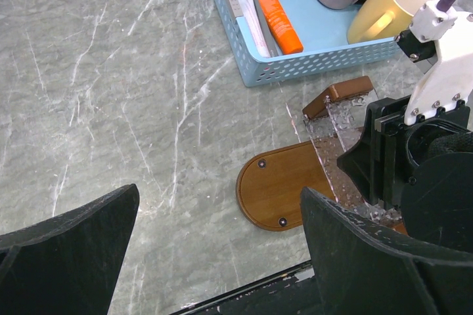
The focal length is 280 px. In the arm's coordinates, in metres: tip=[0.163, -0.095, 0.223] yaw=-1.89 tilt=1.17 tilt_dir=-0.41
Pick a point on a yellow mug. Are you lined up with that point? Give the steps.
Yellow mug: pixel (384, 16)
Where the gripper would land if it went straight down: (185, 218)
Gap right in the image: about 0.236 m
Gap up in the image: about 0.259 m
Image right, in the arm's axes = (cos(yaw), sin(yaw)) = (cos(-1.89), sin(-1.89)) = (-0.314, -0.949)
Image up, in the arm's axes = (-sin(yaw), cos(yaw)) = (0.949, -0.314)
Move = gap right * image right + gap up * image up = 0.236 * (-0.314, -0.949) + 0.259 * (0.949, -0.314) = (0.172, -0.305) m
Goal = tip + move = (0.163, -0.095) + (0.172, -0.305) = (0.335, -0.400) m
Distance to move = sqrt(0.172^2 + (-0.305)^2) = 0.350 m
Lined up (within 0.02 m)? 0.350 >= 0.02, so no
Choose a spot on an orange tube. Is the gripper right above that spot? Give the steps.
Orange tube: pixel (287, 39)
Where the gripper would land if it went straight down: (185, 218)
Gap right in the image: about 0.129 m
Gap up in the image: about 0.256 m
Image right, in the arm's axes = (cos(yaw), sin(yaw)) = (cos(-1.89), sin(-1.89)) = (-0.314, -0.949)
Image up, in the arm's axes = (-sin(yaw), cos(yaw)) = (0.949, -0.314)
Move = gap right * image right + gap up * image up = 0.129 * (-0.314, -0.949) + 0.256 * (0.949, -0.314) = (0.202, -0.203) m
Goal = tip + move = (0.163, -0.095) + (0.202, -0.203) = (0.365, -0.298) m
Distance to move = sqrt(0.202^2 + (-0.203)^2) = 0.286 m
Lined up (within 0.02 m)? 0.286 >= 0.02, so no
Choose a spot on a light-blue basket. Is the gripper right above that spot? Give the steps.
Light-blue basket: pixel (320, 23)
Where the gripper would land if it went straight down: (185, 218)
Gap right in the image: about 0.201 m
Gap up in the image: about 0.320 m
Image right, in the arm's axes = (cos(yaw), sin(yaw)) = (cos(-1.89), sin(-1.89)) = (-0.314, -0.949)
Image up, in the arm's axes = (-sin(yaw), cos(yaw)) = (0.949, -0.314)
Move = gap right * image right + gap up * image up = 0.201 * (-0.314, -0.949) + 0.320 * (0.949, -0.314) = (0.241, -0.291) m
Goal = tip + move = (0.163, -0.095) + (0.241, -0.291) = (0.404, -0.386) m
Distance to move = sqrt(0.241^2 + (-0.291)^2) = 0.378 m
Lined up (within 0.02 m)? 0.378 >= 0.02, so no
